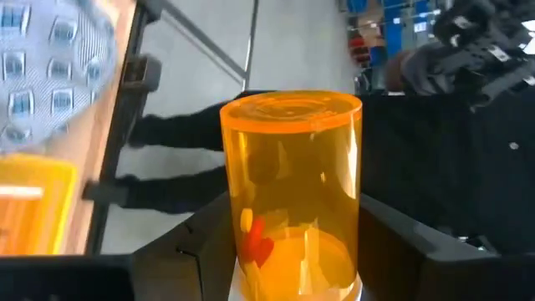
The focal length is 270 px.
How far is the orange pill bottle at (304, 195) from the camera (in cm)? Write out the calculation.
Physical span ~ 3.9 cm
Edge pixels: (229, 195), (359, 195)
Span in pixels = 359 - 229 = 130 px
Distance from the camera = focal length * physical span / span in pixels = 270 * 3.9 / 130 = 8.1 cm
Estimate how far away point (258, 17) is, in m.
2.147
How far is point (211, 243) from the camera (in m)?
0.066
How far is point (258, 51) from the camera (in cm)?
213.2
